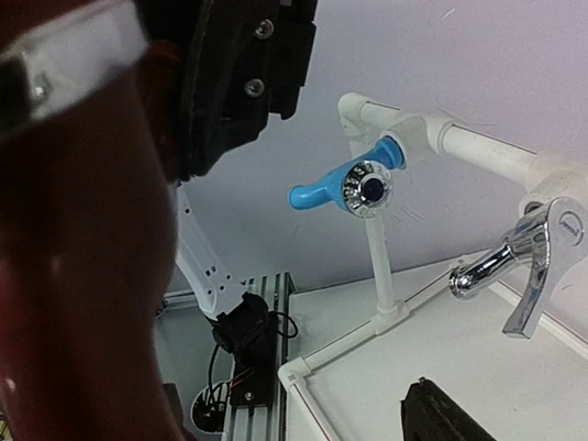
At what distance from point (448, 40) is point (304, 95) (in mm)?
246

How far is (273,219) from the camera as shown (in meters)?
0.697

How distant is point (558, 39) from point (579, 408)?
0.578 meters

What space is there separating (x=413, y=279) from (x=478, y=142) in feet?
1.601

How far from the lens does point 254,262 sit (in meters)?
0.754

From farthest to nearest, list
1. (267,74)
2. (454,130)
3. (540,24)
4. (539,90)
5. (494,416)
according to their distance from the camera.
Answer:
(539,90)
(540,24)
(494,416)
(454,130)
(267,74)

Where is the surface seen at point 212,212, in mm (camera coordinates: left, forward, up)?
(152, 696, 14)

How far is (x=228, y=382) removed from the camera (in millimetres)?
605

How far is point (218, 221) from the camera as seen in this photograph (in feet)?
2.318

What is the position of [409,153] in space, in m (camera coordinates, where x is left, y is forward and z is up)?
(-0.094, 0.294, 0.054)

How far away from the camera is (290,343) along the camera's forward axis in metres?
0.653

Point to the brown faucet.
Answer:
(58, 267)

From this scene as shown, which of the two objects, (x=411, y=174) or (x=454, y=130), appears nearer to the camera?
(x=454, y=130)

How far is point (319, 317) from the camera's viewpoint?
688 mm

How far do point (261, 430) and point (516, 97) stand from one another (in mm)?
678

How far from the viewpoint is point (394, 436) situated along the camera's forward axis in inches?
17.92

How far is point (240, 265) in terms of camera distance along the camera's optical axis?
0.761 metres

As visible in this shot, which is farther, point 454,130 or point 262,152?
point 262,152
